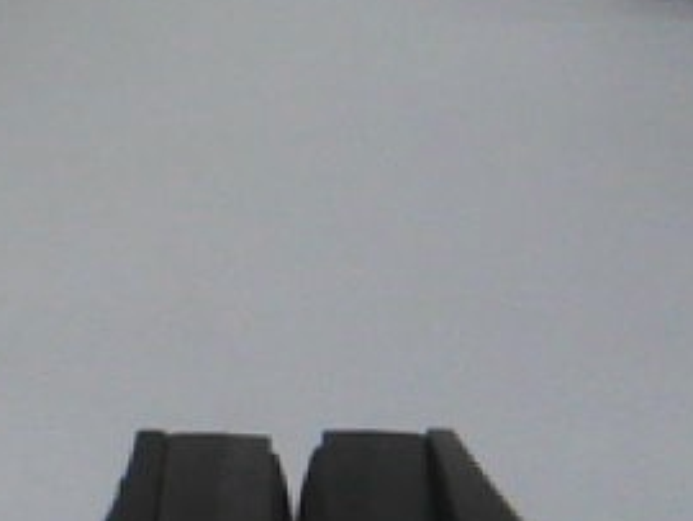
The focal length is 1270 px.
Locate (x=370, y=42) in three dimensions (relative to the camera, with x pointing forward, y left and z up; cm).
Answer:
(236.0, -4.6, 41.0)

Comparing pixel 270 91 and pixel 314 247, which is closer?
pixel 314 247

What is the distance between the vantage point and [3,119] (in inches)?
81.08

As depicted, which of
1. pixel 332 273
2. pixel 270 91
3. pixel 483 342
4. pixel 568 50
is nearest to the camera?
pixel 483 342

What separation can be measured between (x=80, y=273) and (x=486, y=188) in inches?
24.79

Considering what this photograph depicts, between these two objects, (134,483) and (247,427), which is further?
(247,427)

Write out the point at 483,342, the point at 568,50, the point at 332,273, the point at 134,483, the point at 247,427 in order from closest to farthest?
the point at 134,483
the point at 247,427
the point at 483,342
the point at 332,273
the point at 568,50

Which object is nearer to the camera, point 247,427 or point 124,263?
point 247,427

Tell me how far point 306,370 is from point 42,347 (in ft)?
1.082

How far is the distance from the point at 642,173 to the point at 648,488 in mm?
705

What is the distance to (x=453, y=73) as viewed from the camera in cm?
227.0

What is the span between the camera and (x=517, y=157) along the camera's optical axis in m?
2.016

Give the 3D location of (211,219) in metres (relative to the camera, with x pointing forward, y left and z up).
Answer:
(1.830, 0.195, 0.060)

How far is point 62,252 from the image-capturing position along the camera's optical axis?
1.746 m

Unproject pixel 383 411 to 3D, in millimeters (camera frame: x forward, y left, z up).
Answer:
(1500, -43, -176)

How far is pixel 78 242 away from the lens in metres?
1.766

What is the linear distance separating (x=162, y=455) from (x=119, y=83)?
210.6 cm

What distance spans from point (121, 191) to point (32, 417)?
511 mm

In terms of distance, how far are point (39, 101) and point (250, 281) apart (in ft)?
2.087

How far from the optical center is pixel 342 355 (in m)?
1.583

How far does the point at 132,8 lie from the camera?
2454 millimetres

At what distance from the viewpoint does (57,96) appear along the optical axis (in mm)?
2136

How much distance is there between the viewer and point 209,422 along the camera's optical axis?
1461 millimetres
